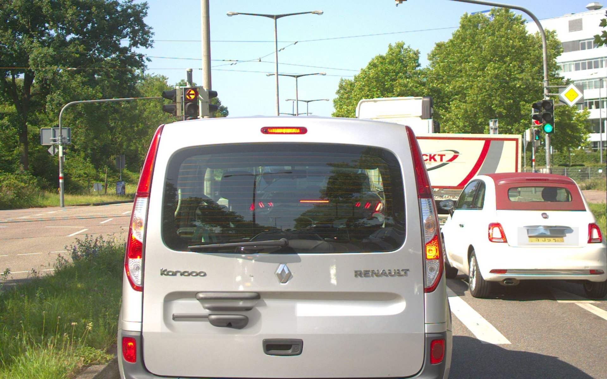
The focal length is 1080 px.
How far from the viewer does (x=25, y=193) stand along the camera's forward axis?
57.3 meters

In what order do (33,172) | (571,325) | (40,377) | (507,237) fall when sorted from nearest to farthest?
(40,377), (571,325), (507,237), (33,172)

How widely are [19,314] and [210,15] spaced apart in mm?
14922

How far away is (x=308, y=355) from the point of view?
17.1ft

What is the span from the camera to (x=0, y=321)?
9.29 m

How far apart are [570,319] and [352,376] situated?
255 inches

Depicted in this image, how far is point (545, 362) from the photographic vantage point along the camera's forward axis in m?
8.59

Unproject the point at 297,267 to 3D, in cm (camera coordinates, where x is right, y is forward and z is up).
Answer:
(-2, 532, -40)

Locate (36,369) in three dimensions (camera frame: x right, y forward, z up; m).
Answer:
(-1.63, 6.65, -1.12)

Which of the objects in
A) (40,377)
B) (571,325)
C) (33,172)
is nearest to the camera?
(40,377)

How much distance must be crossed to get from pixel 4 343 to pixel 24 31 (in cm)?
6834

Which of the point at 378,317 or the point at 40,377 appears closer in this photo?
the point at 378,317

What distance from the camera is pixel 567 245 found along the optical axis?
40.1ft

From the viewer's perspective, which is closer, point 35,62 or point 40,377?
point 40,377

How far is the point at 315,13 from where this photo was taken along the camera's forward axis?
60.0 metres

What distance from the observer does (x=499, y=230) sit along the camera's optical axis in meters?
12.5

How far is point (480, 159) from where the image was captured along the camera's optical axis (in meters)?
20.0

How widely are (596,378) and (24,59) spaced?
65859 mm

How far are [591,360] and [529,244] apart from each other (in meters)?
3.55

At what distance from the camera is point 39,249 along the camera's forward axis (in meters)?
23.1

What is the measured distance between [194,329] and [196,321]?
14 cm

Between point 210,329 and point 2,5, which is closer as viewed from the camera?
point 210,329

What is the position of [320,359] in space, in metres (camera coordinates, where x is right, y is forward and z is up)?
(0.09, 5.30, -0.85)
